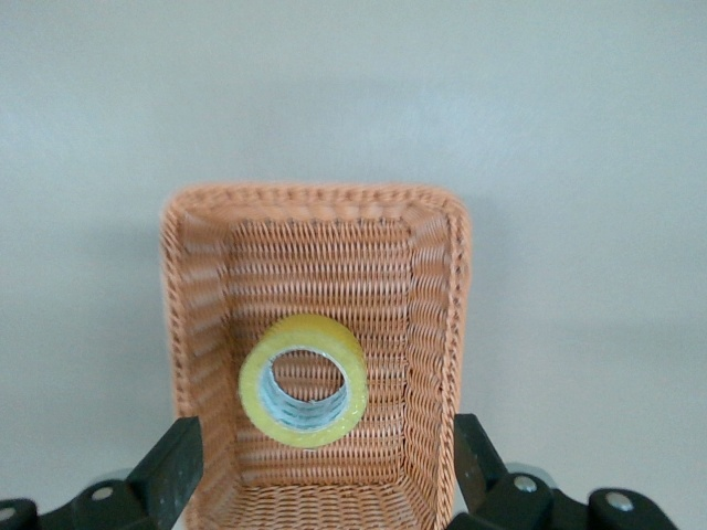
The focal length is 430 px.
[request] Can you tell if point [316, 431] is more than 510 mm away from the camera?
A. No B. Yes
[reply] A
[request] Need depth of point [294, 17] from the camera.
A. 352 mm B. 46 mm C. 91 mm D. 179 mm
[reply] A
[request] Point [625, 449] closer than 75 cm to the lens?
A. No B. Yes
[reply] B
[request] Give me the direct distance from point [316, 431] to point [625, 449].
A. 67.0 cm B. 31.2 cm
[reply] B
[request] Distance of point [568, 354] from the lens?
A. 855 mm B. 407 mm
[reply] B
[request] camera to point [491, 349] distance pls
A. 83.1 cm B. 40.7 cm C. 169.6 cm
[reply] B
